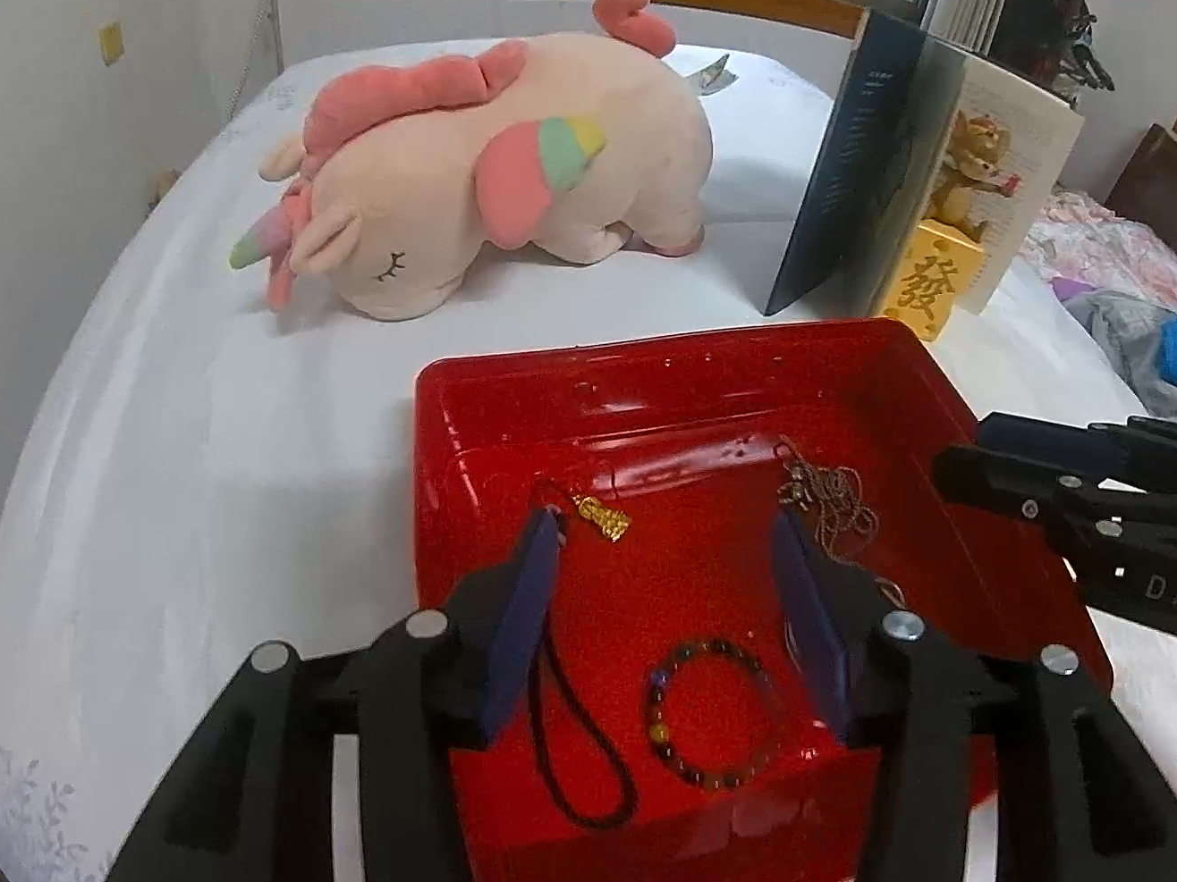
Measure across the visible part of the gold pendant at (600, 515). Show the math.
Actual size ≈ 2.8 cm
Edge pixels: (578, 497), (624, 534)
Size in the image = √((624 - 578)² + (534 - 497)²) = 59 px
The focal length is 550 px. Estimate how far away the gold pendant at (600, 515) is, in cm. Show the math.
Depth = focal length · actual size / size in the image = 550 · 2.8 / 59 = 26.1 cm
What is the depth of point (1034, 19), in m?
1.424
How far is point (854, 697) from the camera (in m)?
0.064
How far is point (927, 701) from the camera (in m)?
0.058
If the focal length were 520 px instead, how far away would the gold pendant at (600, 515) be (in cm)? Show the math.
Depth = focal length · actual size / size in the image = 520 · 2.8 / 59 = 24.7 cm
